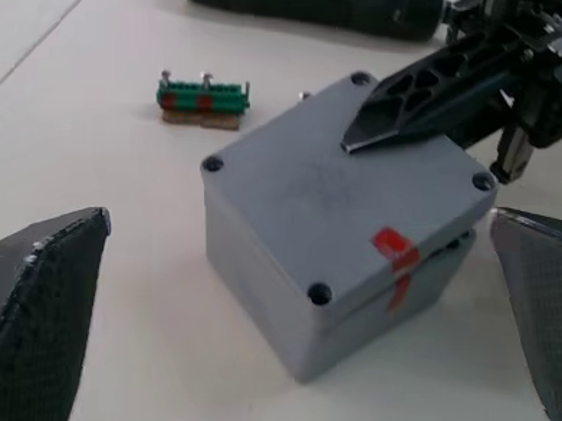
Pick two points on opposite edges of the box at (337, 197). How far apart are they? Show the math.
Actual size: about 9.4 cm
Endpoints: (283, 112), (412, 316)
Size in pixels = sqrt((412 - 283)^2 + (316 - 112)^2) = 241 px
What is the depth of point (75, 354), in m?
0.081
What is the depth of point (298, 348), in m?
0.190
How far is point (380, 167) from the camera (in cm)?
19.1
